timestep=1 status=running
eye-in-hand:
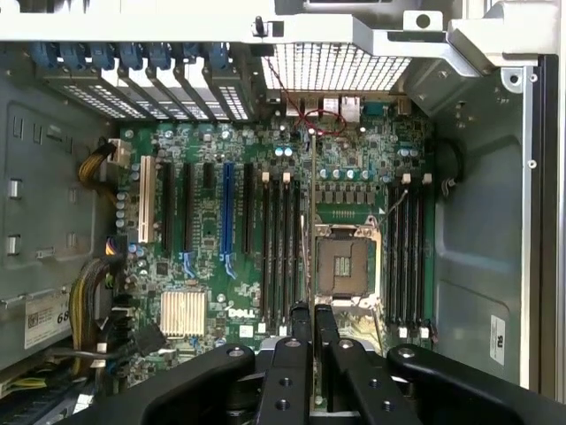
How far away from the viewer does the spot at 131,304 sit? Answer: About 35.3 centimeters.
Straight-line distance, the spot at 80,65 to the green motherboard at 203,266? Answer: About 20.1 centimeters.
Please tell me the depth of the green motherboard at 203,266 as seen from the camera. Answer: About 35.2 centimeters.
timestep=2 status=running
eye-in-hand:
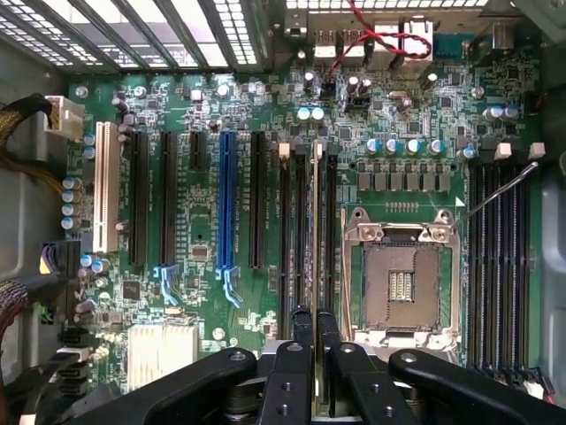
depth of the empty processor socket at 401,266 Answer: About 22.7 centimeters.
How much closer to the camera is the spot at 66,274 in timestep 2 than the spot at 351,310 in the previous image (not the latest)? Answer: 11.3 centimeters.
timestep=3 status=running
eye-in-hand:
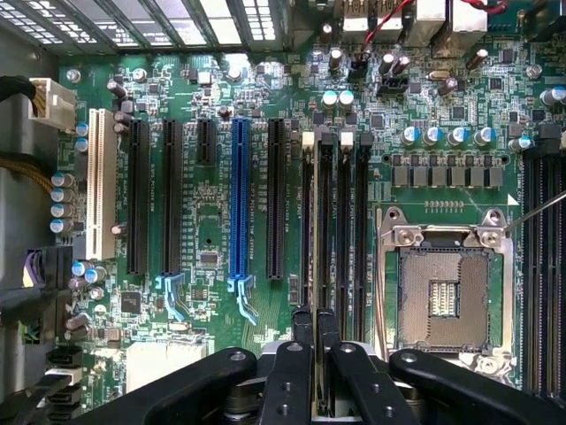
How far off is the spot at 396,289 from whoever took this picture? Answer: About 19.6 centimeters.
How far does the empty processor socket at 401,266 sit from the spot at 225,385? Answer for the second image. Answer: About 16.4 centimeters.
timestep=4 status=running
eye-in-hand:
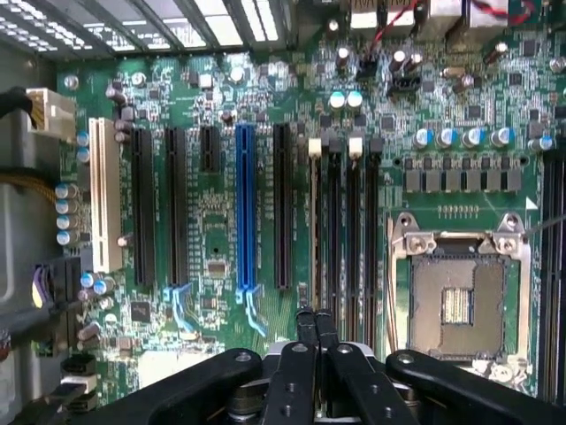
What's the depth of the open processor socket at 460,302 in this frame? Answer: About 18.9 centimeters.
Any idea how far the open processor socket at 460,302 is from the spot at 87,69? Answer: About 25.1 centimeters.
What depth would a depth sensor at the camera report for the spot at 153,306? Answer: About 20.7 centimeters.
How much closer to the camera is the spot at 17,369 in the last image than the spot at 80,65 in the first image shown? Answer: 4.9 centimeters.
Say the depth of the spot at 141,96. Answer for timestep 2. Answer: About 23.8 centimeters.
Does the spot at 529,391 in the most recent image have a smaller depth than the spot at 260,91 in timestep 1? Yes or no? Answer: Yes.
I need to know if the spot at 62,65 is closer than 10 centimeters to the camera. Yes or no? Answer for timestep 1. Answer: No.
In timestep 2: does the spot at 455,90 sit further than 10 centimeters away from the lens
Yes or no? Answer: Yes.
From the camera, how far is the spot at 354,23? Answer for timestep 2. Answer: About 20.8 centimeters.
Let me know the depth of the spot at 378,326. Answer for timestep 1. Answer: About 33.8 centimeters.
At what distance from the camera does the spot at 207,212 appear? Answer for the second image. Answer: About 23.6 centimeters.
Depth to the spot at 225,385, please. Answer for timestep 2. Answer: About 9.3 centimeters.
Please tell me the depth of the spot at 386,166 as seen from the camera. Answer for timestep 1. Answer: About 34.8 centimeters.
